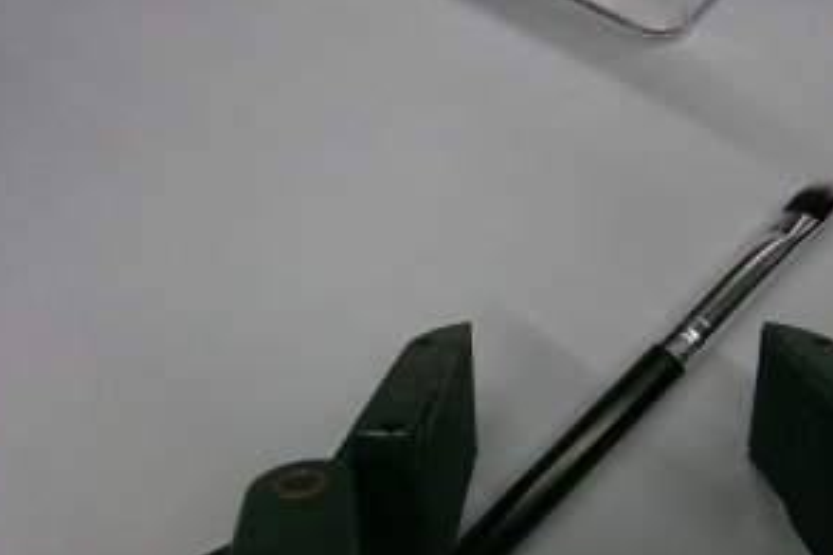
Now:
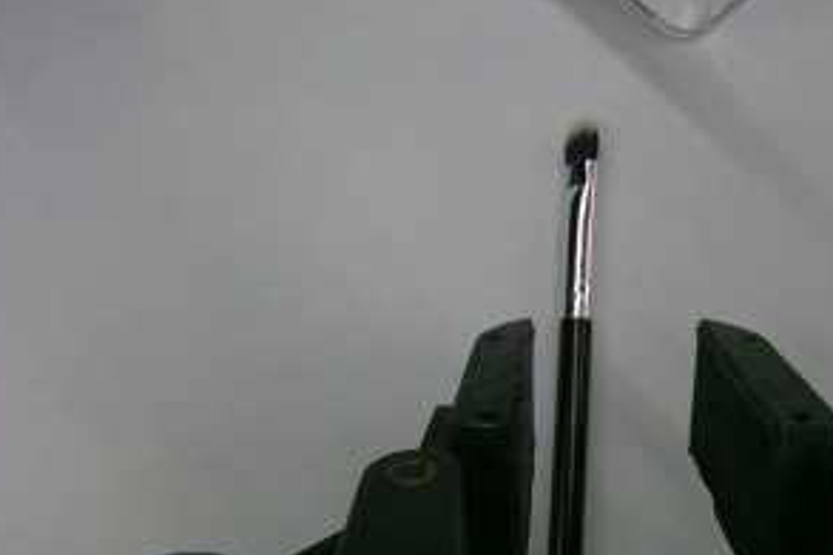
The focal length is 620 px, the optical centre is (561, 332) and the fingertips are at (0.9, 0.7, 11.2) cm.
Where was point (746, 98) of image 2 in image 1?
[749, 90]
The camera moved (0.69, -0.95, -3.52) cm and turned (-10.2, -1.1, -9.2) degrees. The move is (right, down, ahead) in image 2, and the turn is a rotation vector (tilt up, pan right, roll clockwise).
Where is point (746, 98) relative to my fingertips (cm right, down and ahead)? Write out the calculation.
Same point in image 1: (749, 90)
Lens distortion: small
With the camera's turn undone = (749, 90) rotated by (10.2, 1.1, 9.2) degrees = (828, -11)
Parallax in y = -11 - 98 = -109 px
Pixels from centre = -11 - 332 = -343 px
Depth = (focal length * move down - pixels from centre * move ahead) / parallax = (620 * (-0.95) - (-343) * (-3.52)) / (-109) = (-589 - 1207.36) / (-109) = -1796.36 / (-109) = 16.5 cm
Right of the camera = (x - centre x) * depth / focal length = (746 - 561) * 16.5 / 620 = 4.9 cm
Down from the camera = (y - centre y) * depth / focal length = (98 - 332) * 16.5 / 620 = -6.2 cm
From the fingertips = (right, down, depth) - fingertips = (4.9, -6.2, 16.5) - (0.9, 0.7, 11.2) = (4.0, -6.9, 5.3) cm
If I closed now, would that point be between the fingertips? no
